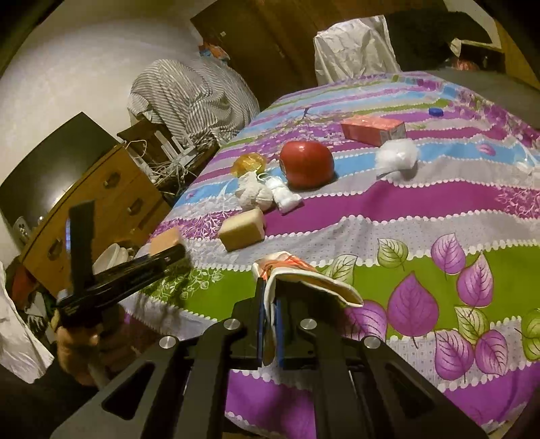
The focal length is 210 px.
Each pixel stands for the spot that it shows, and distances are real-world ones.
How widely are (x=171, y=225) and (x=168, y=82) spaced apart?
144.2 centimetres

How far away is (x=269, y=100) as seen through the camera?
2.35 m

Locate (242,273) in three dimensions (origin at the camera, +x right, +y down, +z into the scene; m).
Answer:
(-0.029, 0.045, 0.213)

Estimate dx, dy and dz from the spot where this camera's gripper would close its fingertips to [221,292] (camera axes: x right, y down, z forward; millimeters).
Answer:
(-51, 28, 76)

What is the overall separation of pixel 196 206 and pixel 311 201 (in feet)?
0.83

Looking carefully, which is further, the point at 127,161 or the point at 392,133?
the point at 127,161

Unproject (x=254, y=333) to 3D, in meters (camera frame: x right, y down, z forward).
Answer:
(-0.006, 0.041, 0.075)

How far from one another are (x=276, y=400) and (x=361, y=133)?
1.336ft

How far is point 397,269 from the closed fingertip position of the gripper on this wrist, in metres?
0.10

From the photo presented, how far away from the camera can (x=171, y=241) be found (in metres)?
0.24

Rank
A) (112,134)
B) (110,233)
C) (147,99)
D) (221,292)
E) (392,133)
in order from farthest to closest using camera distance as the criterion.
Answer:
1. (147,99)
2. (112,134)
3. (110,233)
4. (392,133)
5. (221,292)

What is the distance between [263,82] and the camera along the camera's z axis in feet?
7.14

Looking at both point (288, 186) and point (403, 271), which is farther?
point (288, 186)

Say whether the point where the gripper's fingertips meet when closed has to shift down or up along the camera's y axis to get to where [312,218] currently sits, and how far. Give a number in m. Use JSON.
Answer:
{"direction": "up", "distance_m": 0.050}

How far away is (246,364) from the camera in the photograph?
0.06m

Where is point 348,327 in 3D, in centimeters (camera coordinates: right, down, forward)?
(5.5, 6.7, 12.5)

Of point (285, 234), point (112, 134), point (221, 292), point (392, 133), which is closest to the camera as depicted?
point (221, 292)

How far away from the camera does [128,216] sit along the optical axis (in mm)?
856

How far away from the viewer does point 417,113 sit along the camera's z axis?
33.4cm

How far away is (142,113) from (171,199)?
0.89 metres

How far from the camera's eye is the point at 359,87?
673 millimetres

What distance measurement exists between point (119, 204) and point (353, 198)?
102.8cm

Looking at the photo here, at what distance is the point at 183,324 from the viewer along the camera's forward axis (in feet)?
0.64

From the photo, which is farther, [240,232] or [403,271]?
[240,232]

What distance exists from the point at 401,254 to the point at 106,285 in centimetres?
24.6

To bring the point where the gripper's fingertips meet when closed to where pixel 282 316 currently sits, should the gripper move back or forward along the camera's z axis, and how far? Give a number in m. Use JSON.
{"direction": "back", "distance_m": 0.045}

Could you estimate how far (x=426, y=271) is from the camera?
0.405ft
